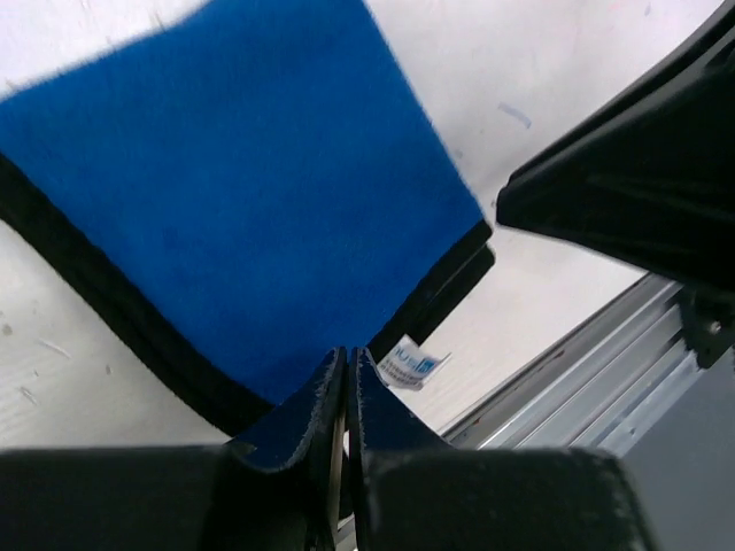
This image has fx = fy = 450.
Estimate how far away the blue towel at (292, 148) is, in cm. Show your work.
Actual size: about 12.9 cm
Endpoints: (118, 268), (401, 74)
Apparent size = sqrt((401 - 118)^2 + (268 - 74)^2) = 343 px
Distance = focal length * actual size / apparent size = 450 * 12.9 / 343 = 16.9 cm
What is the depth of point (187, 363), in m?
0.159
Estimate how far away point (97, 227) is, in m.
0.140
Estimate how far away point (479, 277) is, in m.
0.211
